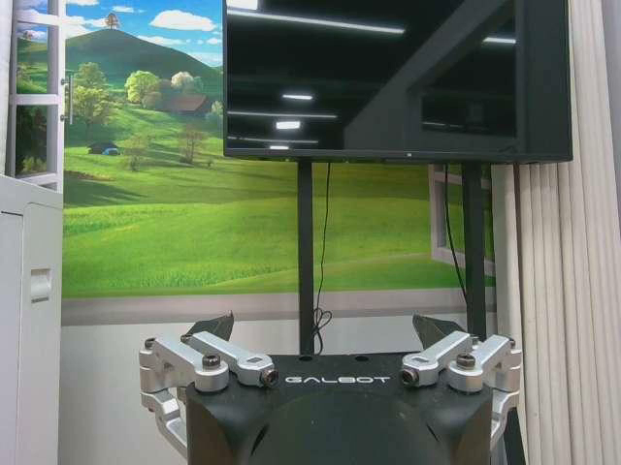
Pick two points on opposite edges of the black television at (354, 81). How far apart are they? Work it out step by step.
True span ~ 94.4 cm
Opposite edges: (225, 81), (569, 81)
Span in the image = 569 - 225 = 344 px
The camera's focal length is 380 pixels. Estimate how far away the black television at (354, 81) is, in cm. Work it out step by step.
Distance from the camera = focal length * true span / span in the image = 380 * 94.4 / 344 = 104.3 cm
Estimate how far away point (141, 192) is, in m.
1.18
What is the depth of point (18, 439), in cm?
75.9
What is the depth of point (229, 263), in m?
1.19
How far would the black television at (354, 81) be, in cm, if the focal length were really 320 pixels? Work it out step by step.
Distance from the camera = focal length * true span / span in the image = 320 * 94.4 / 344 = 87.8 cm
